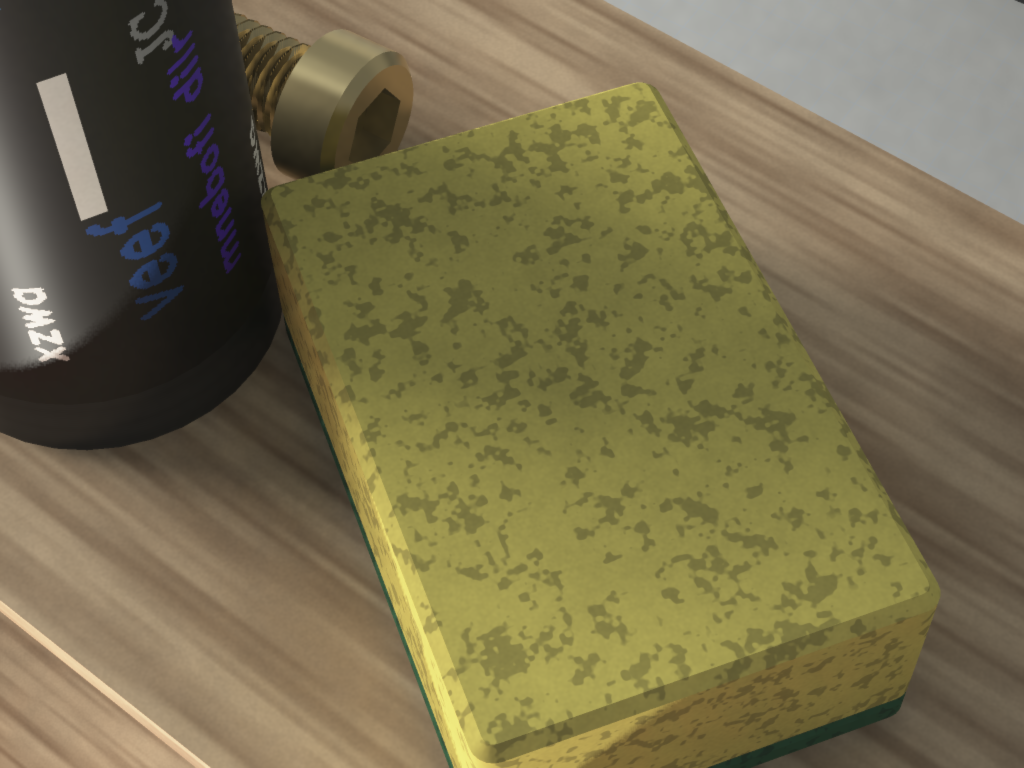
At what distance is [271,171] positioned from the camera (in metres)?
0.38

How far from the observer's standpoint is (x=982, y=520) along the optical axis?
13.04 inches

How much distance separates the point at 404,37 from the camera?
0.40m

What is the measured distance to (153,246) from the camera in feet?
1.00

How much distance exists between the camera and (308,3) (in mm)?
407

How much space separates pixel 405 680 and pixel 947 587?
9.5 centimetres

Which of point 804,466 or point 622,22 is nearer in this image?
point 804,466

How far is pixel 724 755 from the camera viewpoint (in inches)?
11.64

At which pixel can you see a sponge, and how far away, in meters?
(592, 450), 0.293 meters

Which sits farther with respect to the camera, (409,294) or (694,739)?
(409,294)

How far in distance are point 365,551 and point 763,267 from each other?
9.7 cm

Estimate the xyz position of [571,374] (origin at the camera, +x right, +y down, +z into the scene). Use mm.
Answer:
(10, -2, 301)

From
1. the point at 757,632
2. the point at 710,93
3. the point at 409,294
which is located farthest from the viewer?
the point at 710,93

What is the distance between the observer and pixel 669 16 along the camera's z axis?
2.06 metres

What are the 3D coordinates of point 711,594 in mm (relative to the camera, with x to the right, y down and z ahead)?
(30, 31, 278)

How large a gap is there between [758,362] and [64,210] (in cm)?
11.2

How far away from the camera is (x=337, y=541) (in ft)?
1.09

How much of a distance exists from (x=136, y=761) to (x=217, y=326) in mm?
289
